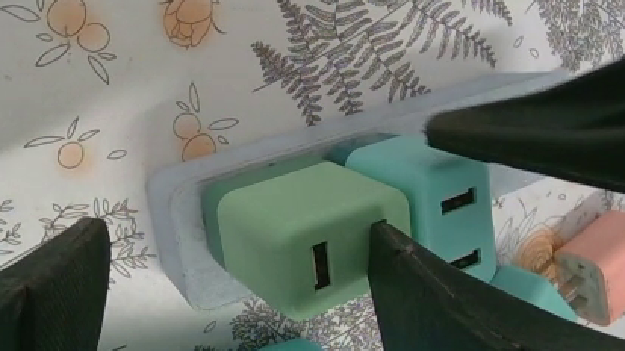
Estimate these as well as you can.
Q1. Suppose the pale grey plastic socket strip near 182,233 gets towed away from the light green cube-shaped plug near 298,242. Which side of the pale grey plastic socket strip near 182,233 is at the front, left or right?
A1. left

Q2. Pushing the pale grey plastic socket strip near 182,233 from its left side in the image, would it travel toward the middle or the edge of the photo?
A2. the middle

